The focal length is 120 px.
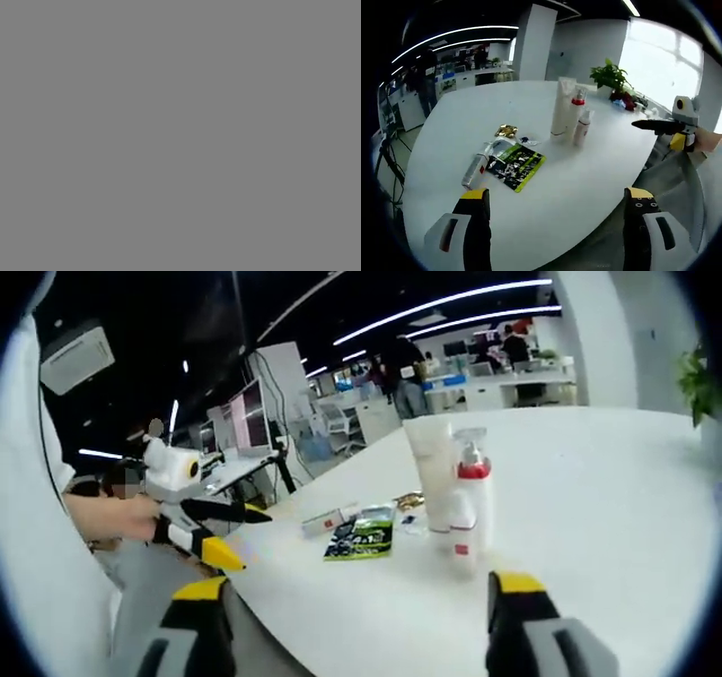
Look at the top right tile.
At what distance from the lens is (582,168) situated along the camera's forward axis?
0.287 m

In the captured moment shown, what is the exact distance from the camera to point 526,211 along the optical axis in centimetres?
18.1

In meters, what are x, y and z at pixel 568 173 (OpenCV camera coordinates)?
(0.037, 0.081, 0.267)

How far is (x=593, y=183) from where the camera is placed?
251 millimetres

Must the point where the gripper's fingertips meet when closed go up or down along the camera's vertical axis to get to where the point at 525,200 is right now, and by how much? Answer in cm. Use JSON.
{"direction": "down", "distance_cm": 6.5}

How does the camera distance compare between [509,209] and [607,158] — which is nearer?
[509,209]

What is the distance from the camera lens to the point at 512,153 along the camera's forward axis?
0.934ft

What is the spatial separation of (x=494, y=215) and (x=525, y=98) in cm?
60.3

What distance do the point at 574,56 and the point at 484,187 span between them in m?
3.171

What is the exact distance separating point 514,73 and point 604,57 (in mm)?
2142

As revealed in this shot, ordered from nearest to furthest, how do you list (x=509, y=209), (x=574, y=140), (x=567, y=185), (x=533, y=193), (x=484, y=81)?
(x=509, y=209)
(x=533, y=193)
(x=567, y=185)
(x=574, y=140)
(x=484, y=81)

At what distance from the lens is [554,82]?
1.212m

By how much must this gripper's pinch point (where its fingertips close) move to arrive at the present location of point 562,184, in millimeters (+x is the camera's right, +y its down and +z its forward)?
(22, 46, 118)

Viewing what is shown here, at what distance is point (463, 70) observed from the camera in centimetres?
240.8

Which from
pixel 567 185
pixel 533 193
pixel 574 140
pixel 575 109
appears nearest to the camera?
pixel 533 193

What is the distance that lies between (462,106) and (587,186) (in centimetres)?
63.7

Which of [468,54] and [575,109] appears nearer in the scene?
[575,109]

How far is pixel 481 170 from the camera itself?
209 mm

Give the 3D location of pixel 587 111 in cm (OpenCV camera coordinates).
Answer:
(8.8, -6.7, 28.6)

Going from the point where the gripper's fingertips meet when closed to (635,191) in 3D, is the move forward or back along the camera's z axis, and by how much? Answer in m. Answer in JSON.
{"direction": "back", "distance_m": 0.042}

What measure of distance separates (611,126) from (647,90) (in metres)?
1.944

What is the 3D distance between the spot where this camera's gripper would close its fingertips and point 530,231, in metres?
0.111

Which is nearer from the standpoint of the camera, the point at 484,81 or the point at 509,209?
the point at 509,209

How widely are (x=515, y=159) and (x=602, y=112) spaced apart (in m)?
0.563

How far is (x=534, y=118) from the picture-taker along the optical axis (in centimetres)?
45.5

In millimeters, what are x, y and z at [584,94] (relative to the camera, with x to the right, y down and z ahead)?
(84, -119, 299)

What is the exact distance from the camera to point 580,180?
256 millimetres
